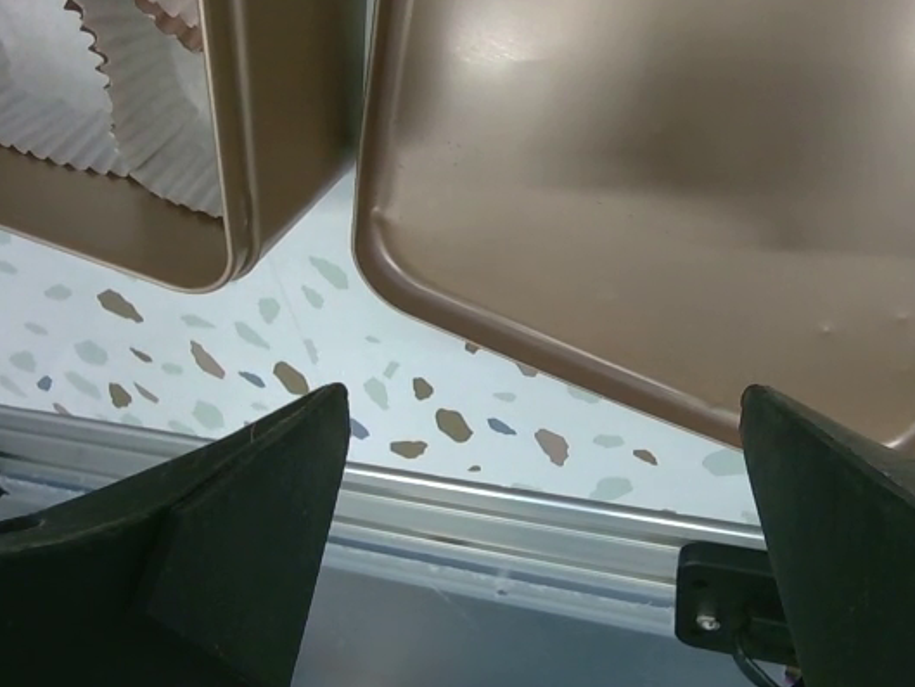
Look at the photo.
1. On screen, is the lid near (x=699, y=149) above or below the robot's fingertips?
Above
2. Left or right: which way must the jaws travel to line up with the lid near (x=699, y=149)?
Right
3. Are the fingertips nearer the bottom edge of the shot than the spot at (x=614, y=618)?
No
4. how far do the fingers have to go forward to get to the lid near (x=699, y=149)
Around 6.2 cm
